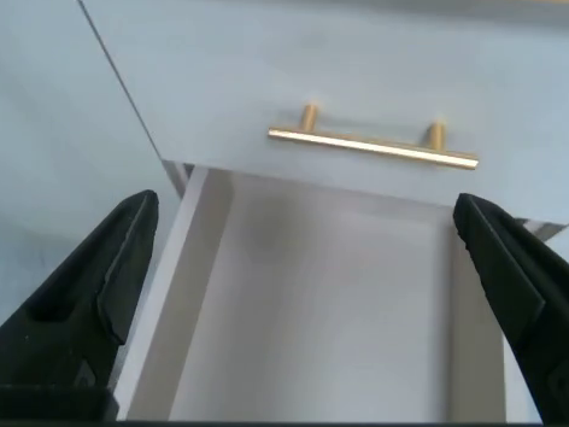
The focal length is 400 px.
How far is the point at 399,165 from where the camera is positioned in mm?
375

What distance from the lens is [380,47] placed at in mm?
268

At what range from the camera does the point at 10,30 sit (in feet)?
1.00

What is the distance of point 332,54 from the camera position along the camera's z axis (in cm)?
28.0

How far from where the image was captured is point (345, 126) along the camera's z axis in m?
0.34

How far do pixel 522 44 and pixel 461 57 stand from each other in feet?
0.12

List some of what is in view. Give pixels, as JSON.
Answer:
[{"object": "gold handle", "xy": [369, 144]}, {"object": "open drawer", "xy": [180, 274]}]

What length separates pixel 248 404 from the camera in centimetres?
50.5

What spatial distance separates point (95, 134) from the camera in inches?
16.18

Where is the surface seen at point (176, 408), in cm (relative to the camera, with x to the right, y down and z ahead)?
(-14.0, 25.3, 50.9)

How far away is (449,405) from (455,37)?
43.9 cm

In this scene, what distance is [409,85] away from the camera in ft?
0.96

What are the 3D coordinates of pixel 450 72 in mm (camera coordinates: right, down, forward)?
(116, -98, 275)

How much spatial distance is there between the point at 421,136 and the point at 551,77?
9.9cm
